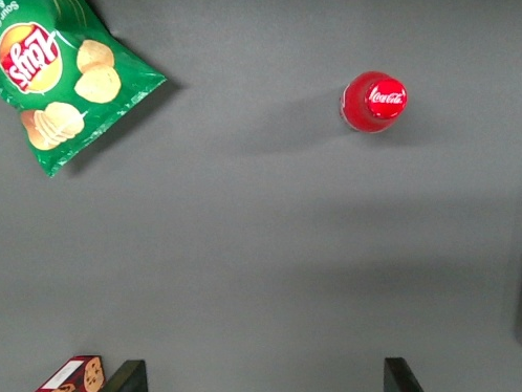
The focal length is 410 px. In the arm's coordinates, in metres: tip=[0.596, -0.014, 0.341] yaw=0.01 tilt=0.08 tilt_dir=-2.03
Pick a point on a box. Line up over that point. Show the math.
Box: pixel (73, 386)
Going straight down, the gripper lands at: (290, 207)
Gap right in the picture ≈ -0.269 m
Gap up in the picture ≈ -0.213 m
Picture right, in the arm's axes = (cos(yaw), sin(yaw)) = (cos(0.01), sin(0.01)) = (1.000, 0.010)
Picture up, in the arm's axes = (-sin(yaw), cos(yaw)) = (-0.010, 1.000)
Move = gap right × picture right + gap up × picture up = -0.269 × (1.000, 0.010) + (-0.213) × (-0.010, 1.000) = (-0.267, -0.216) m
New position = tip + move = (0.596, -0.014) + (-0.267, -0.216) = (0.329, -0.230) m
Distance to move = √((-0.267)² + (-0.216)²) = 0.343 m
Lined up already (within 0.02 m)? 0.343 ≥ 0.02, so no
